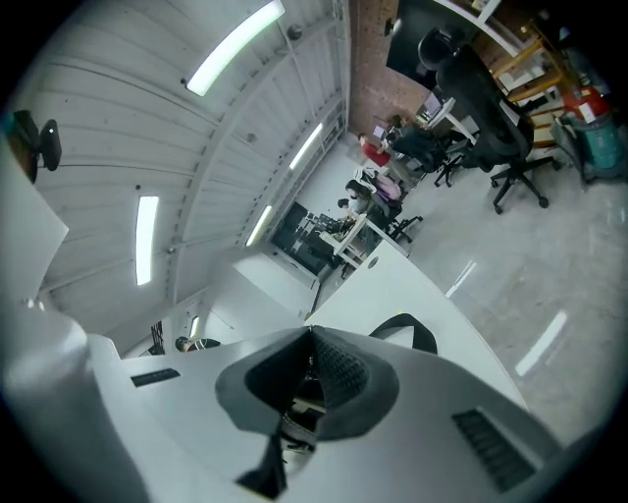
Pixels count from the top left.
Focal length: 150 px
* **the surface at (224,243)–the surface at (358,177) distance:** 3.19 meters
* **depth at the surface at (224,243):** 3.21 meters
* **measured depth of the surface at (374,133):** 2.84 meters
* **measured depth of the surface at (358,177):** 1.72 meters
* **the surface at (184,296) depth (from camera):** 2.73 meters
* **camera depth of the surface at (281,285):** 3.73 meters
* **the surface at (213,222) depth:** 2.48 meters
